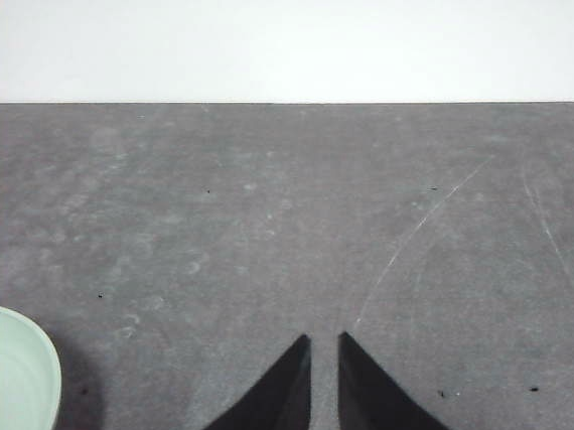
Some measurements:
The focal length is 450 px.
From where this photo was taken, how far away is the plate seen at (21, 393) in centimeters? 24.1 centimetres
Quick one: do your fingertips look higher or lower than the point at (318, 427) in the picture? higher
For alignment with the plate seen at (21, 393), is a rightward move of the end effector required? no
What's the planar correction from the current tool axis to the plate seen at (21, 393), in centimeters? 16.0 centimetres to the left / 9.0 centimetres down
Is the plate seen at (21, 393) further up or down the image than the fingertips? down
